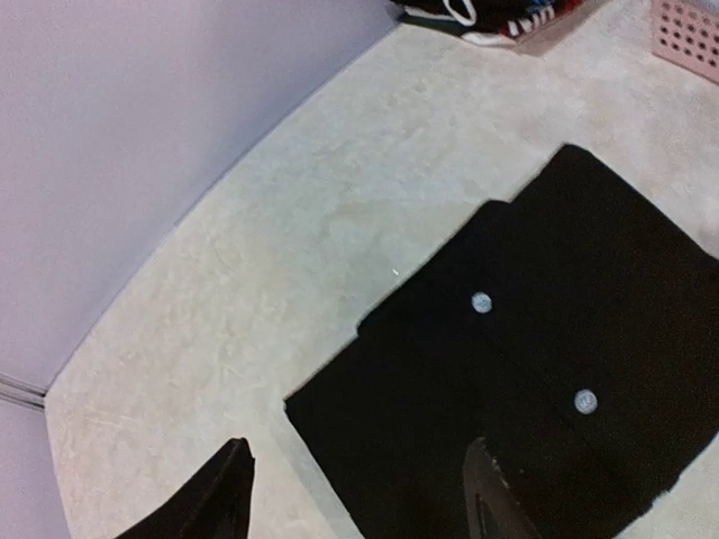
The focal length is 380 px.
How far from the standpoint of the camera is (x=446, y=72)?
1.305 feet

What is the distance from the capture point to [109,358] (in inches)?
16.55

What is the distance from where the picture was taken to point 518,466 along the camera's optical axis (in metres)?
0.181

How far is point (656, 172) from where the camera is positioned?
0.245 m

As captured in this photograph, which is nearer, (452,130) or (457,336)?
(457,336)

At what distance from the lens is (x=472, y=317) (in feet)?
0.774

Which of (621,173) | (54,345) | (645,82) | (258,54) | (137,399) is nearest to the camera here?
(621,173)

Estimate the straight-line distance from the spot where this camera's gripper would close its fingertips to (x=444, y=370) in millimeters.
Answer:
146

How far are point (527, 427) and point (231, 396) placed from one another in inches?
9.71

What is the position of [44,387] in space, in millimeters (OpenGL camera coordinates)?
(-533, -212, -478)

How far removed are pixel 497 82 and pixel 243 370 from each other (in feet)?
1.265

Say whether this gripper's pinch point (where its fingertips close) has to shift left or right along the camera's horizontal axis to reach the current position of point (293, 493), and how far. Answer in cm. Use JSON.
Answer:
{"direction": "left", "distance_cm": 4.9}

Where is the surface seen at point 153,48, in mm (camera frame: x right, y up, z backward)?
(-232, 245, -346)

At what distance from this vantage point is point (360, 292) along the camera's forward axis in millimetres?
314

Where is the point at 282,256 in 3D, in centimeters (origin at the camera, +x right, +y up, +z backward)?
(-7.2, 0.7, -36.8)

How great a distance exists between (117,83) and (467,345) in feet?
1.452

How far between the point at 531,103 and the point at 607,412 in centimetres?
28.9

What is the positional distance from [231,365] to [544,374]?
263 mm

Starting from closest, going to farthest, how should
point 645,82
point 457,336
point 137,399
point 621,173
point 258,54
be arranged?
point 457,336 → point 621,173 → point 645,82 → point 137,399 → point 258,54

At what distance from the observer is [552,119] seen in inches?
12.25

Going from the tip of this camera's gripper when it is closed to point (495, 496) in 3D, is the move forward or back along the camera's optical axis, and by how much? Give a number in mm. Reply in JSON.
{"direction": "back", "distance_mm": 23}

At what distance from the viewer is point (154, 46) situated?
1.134 ft

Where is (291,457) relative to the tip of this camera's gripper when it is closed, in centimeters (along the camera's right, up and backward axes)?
(-5.1, -9.8, -17.7)

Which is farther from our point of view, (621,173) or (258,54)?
(258,54)

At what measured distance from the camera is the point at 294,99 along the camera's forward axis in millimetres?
492

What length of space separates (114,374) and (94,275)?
146mm

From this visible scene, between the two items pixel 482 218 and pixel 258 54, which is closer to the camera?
pixel 482 218
